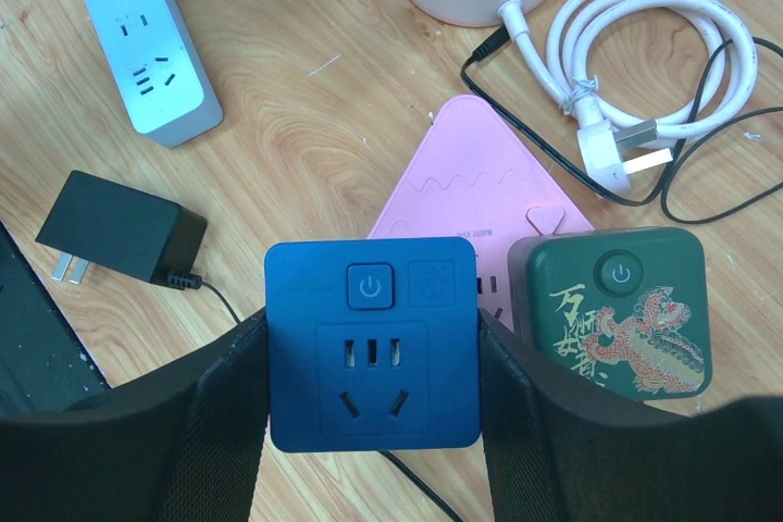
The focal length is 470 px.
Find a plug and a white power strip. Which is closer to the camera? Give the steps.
Plug: at (371, 299), depth ≈ 12.5 cm
White power strip: at (150, 53), depth ≈ 25.9 cm
Comparison: 12.5 < 25.9
Closer: plug
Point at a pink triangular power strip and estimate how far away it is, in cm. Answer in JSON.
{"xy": [477, 193], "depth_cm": 21.1}
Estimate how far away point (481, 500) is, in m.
0.231
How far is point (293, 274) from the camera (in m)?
0.128
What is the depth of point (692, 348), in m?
0.148
